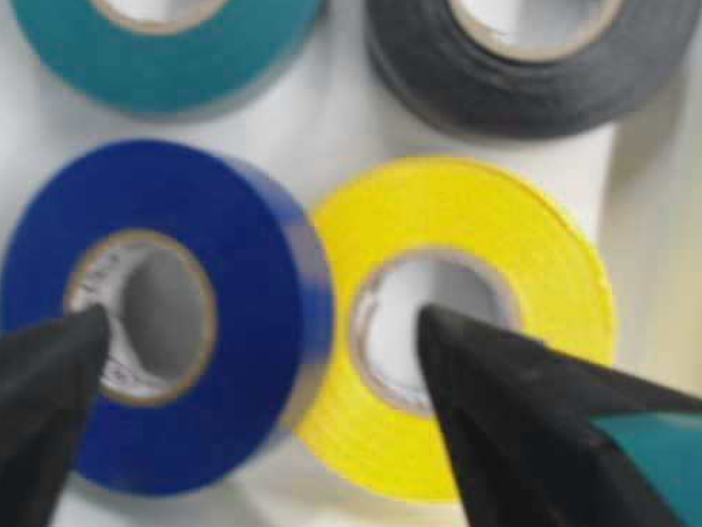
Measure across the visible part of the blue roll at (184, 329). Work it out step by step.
True size ≈ 7.1 cm
Edges: (88, 155), (253, 453)
Size in the image = √((253 - 88)² + (453 - 155)²) = 341 px
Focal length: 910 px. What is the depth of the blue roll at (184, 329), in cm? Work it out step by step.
Depth = focal length · true size / size in the image = 910 · 7.1 / 341 = 18.9 cm
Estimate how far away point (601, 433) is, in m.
0.096
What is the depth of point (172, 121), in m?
0.210
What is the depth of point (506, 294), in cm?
19.3
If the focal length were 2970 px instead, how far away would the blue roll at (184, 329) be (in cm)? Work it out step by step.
Depth = focal length · true size / size in the image = 2970 · 7.1 / 341 = 61.8 cm
